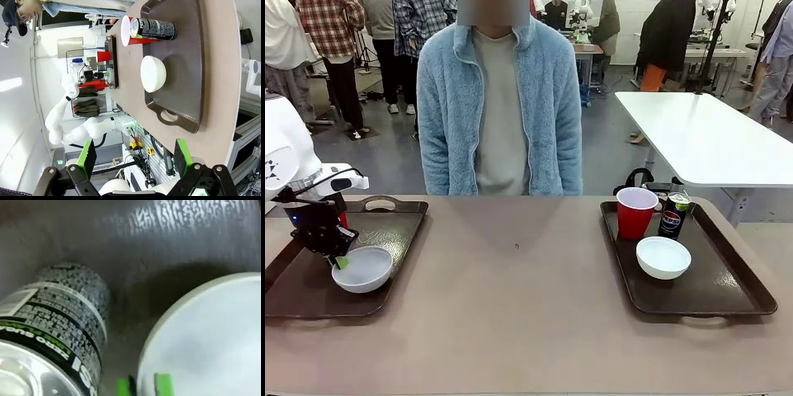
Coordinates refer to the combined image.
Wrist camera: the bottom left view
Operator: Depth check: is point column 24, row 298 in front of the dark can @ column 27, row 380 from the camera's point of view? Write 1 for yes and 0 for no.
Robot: 0
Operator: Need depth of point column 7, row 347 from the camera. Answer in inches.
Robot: 3.4 inches
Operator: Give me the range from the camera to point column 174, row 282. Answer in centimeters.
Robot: 18.7 centimeters
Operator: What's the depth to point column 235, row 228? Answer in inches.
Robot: 7.1 inches
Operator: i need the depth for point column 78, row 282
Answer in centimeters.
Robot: 15.5 centimeters
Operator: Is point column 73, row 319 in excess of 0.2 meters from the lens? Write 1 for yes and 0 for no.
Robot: 0
